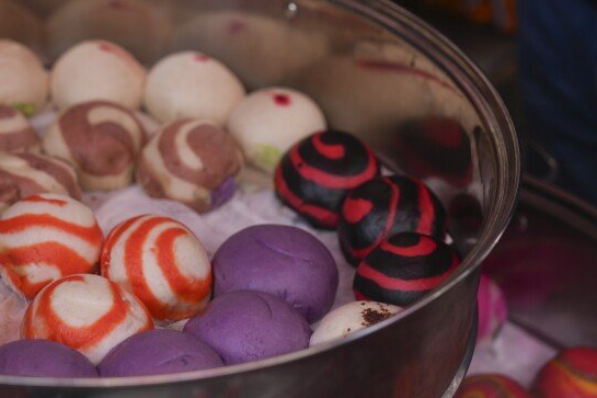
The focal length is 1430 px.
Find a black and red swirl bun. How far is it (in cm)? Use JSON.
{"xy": [404, 269], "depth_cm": 89.0}
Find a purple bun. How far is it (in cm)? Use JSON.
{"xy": [278, 268], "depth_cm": 89.6}
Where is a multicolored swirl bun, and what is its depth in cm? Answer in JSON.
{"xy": [85, 315], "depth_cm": 83.6}
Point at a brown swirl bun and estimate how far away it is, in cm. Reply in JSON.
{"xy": [20, 180], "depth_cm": 95.6}
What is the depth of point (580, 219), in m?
1.08
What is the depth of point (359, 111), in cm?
107.8
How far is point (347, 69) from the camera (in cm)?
106.6
